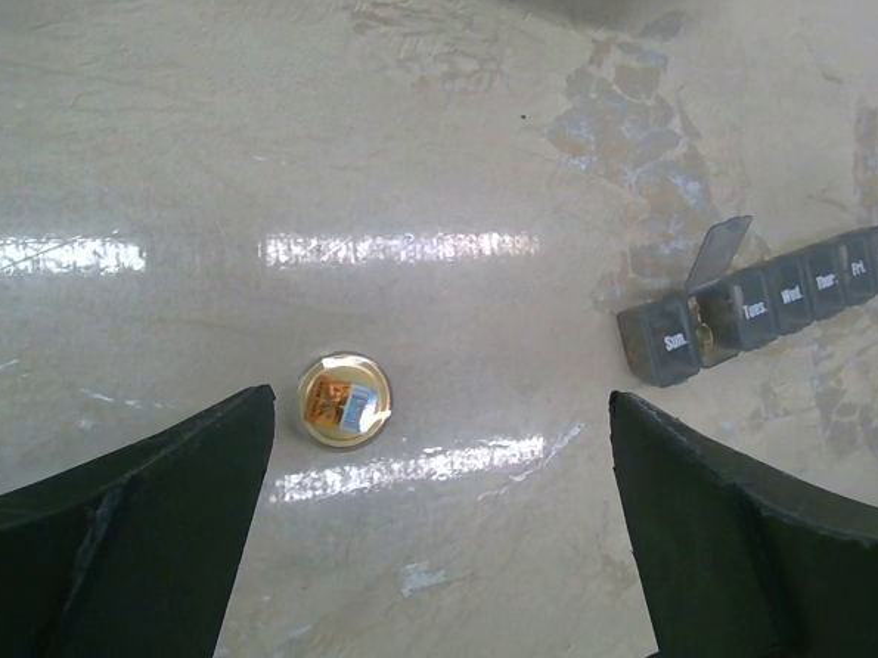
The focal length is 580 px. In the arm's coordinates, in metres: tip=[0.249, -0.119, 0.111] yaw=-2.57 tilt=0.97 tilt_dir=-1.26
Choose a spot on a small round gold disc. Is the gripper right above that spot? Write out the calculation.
Small round gold disc: pixel (346, 399)
Spot straight below the gripper: (370, 387)
Gap right in the image ≈ -0.009 m
Gap up in the image ≈ -0.005 m
Image right, in the arm's axes = (cos(yaw), sin(yaw)) = (cos(-2.57), sin(-2.57)) = (-0.841, -0.541)
Image up, in the arm's axes = (-sin(yaw), cos(yaw)) = (0.541, -0.841)
Move = gap right · image right + gap up · image up = -0.009 · (-0.841, -0.541) + (-0.005) · (0.541, -0.841) = (0.005, 0.009) m
Target = tip + move = (0.249, -0.119) + (0.005, 0.009) = (0.254, -0.110) m
Length of the move = √(0.005² + 0.009²) = 0.010 m
Lined up (within 0.02 m)? 0.010 < 0.02, so yes
